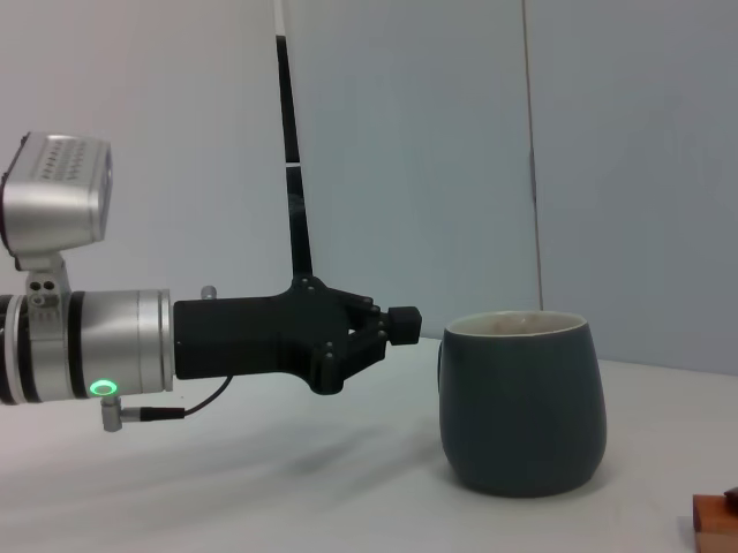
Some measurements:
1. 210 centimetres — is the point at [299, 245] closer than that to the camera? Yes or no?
Yes
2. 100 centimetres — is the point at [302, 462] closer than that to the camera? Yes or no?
Yes
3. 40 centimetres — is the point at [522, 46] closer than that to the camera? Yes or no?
No
